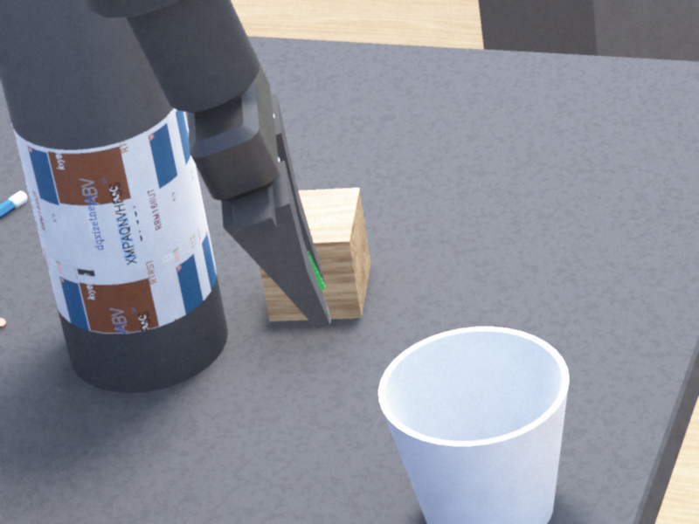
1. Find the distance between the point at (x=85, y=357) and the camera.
Approximately 1.28 m.
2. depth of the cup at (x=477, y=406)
Approximately 1.18 m.
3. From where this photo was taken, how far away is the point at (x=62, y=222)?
Approximately 1.23 m.
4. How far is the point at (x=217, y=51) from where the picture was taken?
Approximately 0.93 m.
